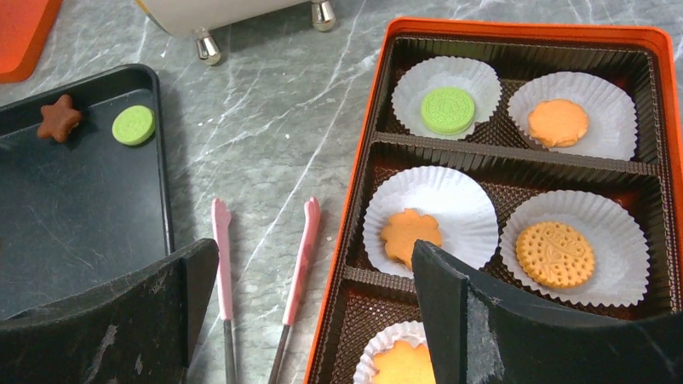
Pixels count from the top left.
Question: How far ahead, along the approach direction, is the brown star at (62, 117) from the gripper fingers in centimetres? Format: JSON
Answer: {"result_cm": 22.5}

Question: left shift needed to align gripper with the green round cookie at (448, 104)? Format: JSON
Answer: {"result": false}

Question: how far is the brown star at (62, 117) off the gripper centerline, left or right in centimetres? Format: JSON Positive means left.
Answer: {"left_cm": 26.7}

